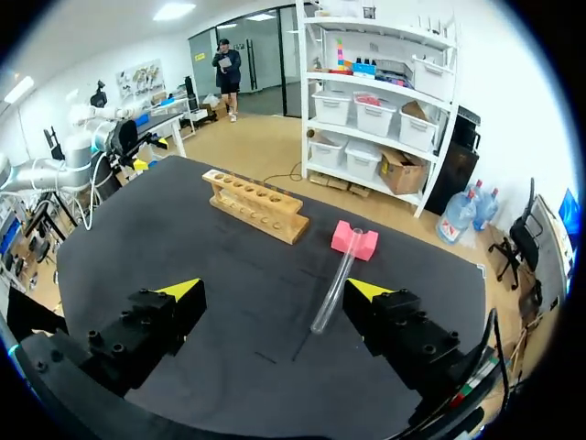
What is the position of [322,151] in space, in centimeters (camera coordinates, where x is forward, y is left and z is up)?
(158.7, -36.4, 53.3)

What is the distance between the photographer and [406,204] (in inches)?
59.49

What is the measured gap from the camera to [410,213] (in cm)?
143.4

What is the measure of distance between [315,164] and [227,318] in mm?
1628

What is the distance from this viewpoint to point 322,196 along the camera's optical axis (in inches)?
65.06

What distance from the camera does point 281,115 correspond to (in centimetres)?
342.9

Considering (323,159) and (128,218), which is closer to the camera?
(128,218)

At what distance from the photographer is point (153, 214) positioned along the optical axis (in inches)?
17.68

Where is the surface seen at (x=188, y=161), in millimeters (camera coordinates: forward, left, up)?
(654, 348, 195)

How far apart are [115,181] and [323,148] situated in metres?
2.160

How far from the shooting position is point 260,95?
11.156 feet

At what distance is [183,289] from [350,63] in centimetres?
171.7

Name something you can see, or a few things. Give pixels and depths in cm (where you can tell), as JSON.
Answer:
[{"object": "wooden rack", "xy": [257, 206]}, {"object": "test tube", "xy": [334, 293], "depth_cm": 28.3}, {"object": "pink block", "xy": [367, 247], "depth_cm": 31.3}]

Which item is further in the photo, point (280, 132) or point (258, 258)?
point (280, 132)

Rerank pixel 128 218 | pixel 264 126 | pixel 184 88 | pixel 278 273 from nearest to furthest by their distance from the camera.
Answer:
pixel 278 273 → pixel 128 218 → pixel 264 126 → pixel 184 88

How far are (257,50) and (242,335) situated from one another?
410.1 centimetres

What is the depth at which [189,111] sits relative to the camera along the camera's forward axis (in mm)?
3055

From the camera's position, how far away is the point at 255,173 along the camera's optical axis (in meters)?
1.980
